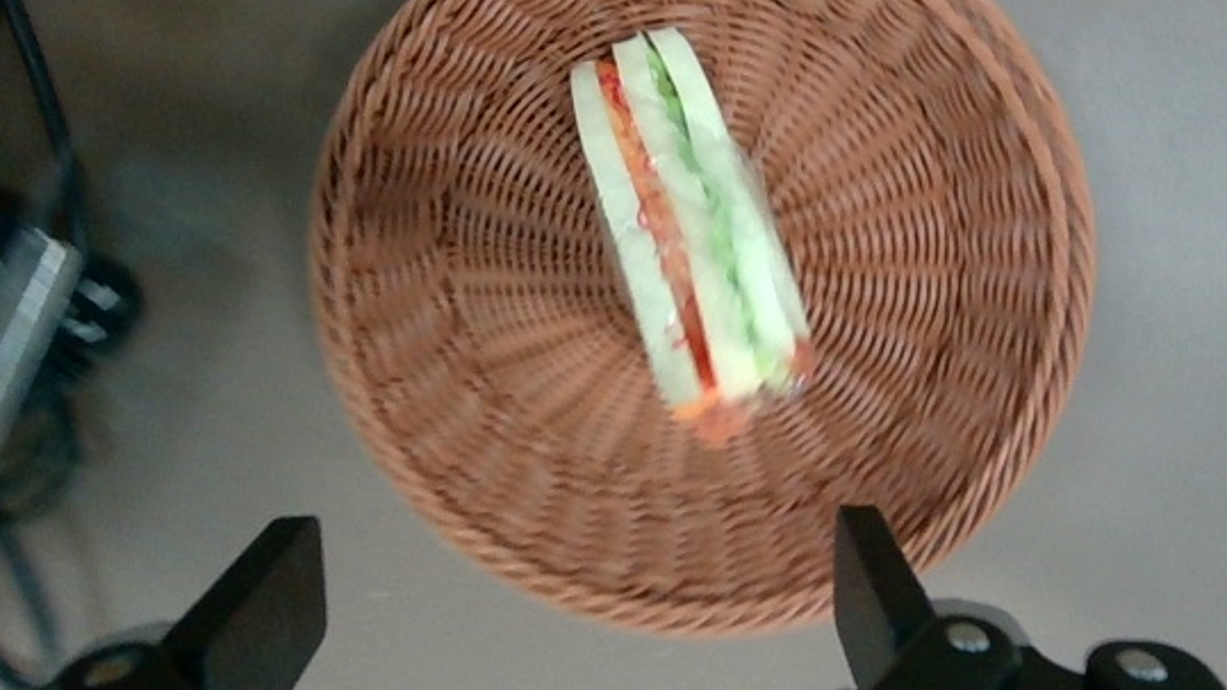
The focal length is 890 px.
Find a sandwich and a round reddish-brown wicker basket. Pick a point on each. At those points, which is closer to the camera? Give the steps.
Sandwich: pixel (686, 233), depth ~ 28.1 cm
Round reddish-brown wicker basket: pixel (442, 256), depth ~ 37.7 cm
Compare the depths: 28.1 < 37.7
Answer: sandwich
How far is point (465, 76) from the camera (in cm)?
34.6
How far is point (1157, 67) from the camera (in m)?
0.363
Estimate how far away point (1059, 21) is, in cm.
36.0
